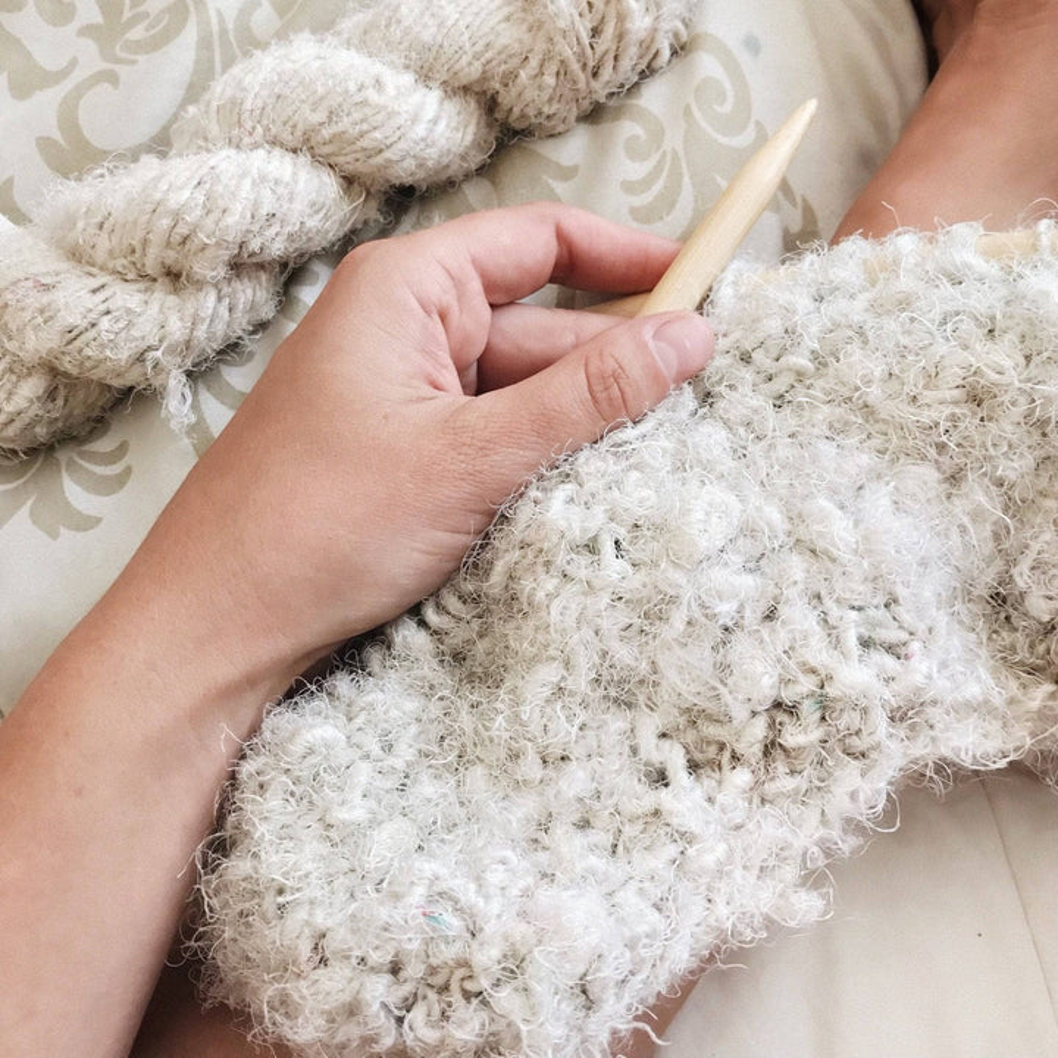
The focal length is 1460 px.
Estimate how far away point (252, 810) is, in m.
0.338
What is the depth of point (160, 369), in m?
0.406
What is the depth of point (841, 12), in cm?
44.7
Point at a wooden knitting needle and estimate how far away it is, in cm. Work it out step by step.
Location: (720, 225)
Endpoints: (647, 313), (817, 105)
Size in the image = √((817 − 647)² + (313 − 105)²) = 269 px
Real size ≈ 7.0 cm
Depth = focal length × real size ÷ size in the image = 1460 × 7.0 ÷ 269 = 38.0 cm
